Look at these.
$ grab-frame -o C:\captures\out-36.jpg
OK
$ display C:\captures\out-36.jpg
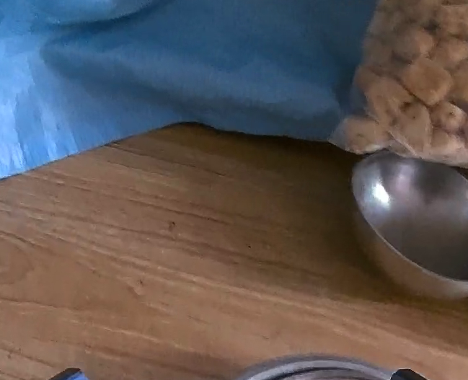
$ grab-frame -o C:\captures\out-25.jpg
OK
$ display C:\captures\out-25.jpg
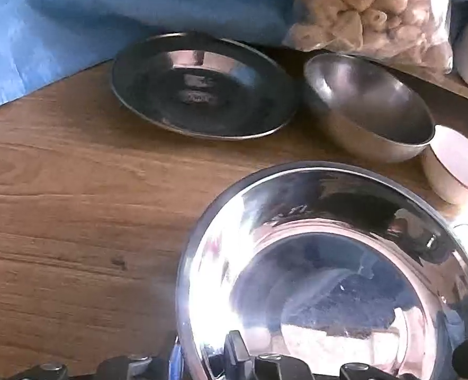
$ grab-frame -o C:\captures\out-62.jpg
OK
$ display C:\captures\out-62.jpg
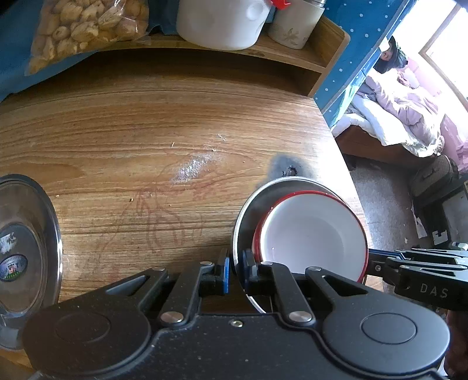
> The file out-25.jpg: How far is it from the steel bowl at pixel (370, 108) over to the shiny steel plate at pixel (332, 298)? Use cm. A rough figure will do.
21 cm.
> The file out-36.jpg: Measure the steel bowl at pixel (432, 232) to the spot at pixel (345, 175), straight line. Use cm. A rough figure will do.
10 cm.
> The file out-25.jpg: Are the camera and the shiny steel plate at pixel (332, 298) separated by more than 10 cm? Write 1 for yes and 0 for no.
1
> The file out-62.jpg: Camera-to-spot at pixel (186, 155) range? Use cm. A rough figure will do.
23 cm.
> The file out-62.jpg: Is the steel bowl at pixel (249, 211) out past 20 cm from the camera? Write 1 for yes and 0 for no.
0
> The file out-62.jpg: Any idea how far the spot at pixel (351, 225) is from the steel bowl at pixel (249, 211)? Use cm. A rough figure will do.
8 cm.
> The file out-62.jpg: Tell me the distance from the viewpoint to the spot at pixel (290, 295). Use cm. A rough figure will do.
7 cm.
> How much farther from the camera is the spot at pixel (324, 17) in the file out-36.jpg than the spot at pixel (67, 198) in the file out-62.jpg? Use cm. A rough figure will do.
17 cm.
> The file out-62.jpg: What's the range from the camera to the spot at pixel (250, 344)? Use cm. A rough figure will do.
5 cm.
